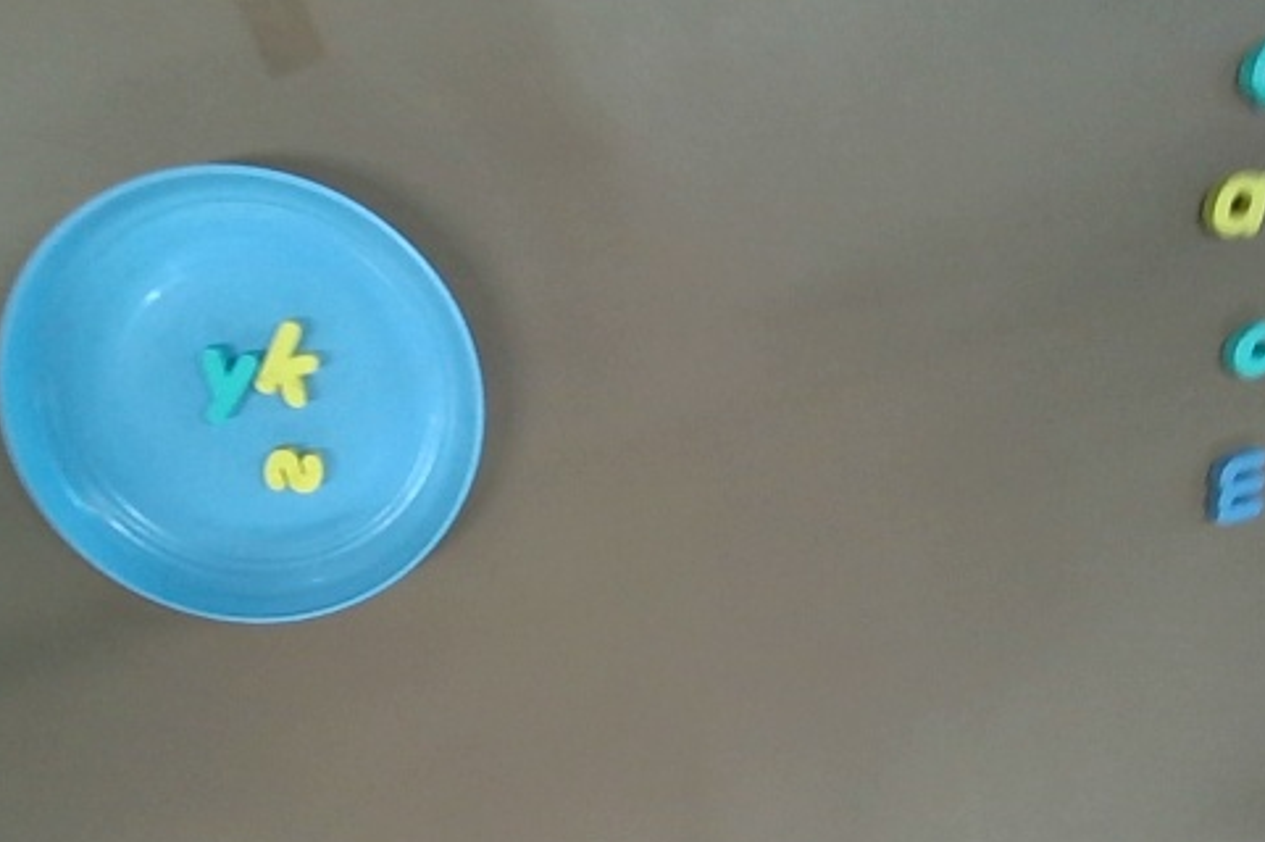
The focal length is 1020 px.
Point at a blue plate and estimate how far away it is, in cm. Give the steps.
Location: (188, 264)
Edge pixels: (239, 167), (239, 619)
Size in pixels = 619 − 167 = 452 px
Physical size ≈ 19.6 cm
Depth = focal length × physical size / size in pixels = 1020 × 19.6 / 452 = 44.2 cm
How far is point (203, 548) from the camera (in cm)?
46.6
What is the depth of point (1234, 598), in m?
0.55
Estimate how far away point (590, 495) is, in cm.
48.4
